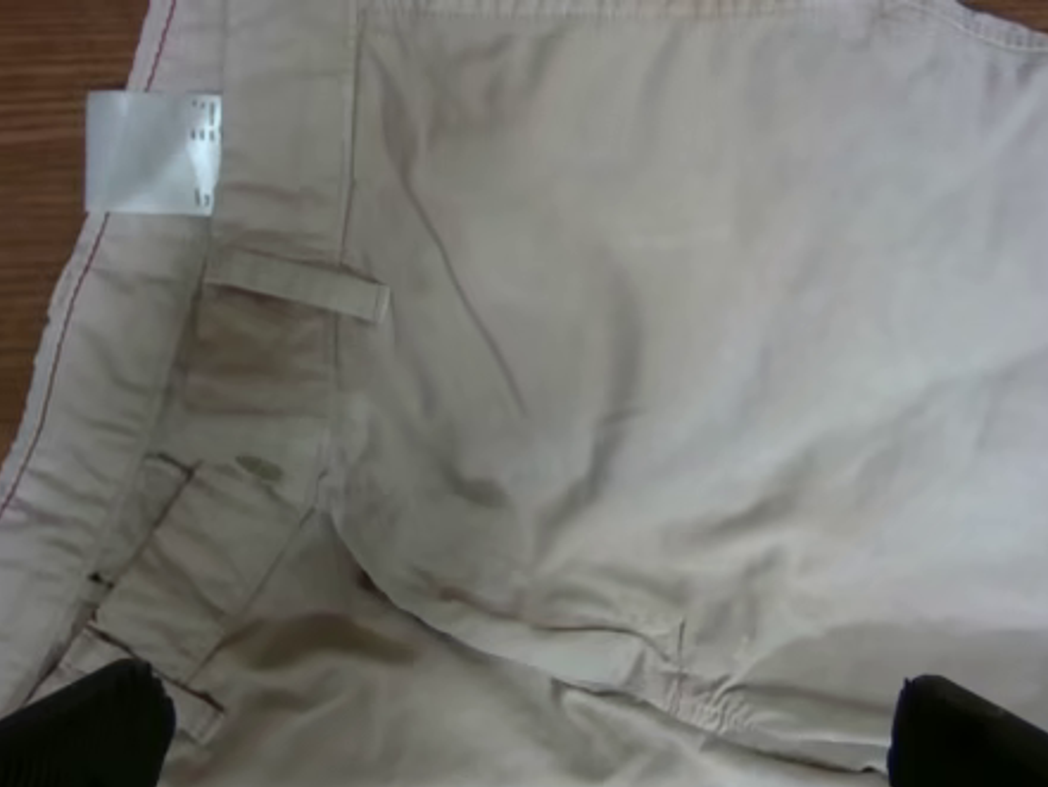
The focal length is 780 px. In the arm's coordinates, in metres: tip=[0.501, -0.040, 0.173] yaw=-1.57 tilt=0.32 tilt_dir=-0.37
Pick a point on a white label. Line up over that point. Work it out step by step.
White label: pixel (148, 150)
Where the gripper would land: (467, 448)
Offset right in the image ~ -0.099 m
Offset up in the image ~ 0.097 m
Image right, in the arm's axes = (cos(yaw), sin(yaw)) = (cos(-1.57), sin(-1.57)) = (0.001, -1.000)
Image up, in the arm's axes = (-sin(yaw), cos(yaw)) = (1.000, 0.001)
Move = offset right * image right + offset up * image up = -0.099 * (0.001, -1.000) + 0.097 * (1.000, 0.001) = (0.097, 0.099) m
Goal = tip + move = (0.501, -0.040) + (0.097, 0.099) = (0.598, 0.059) m
Length of the move = sqrt(0.097**2 + 0.099**2) = 0.139 m
Already lined up (within 0.02 m)? 0.139 >= 0.02, so no
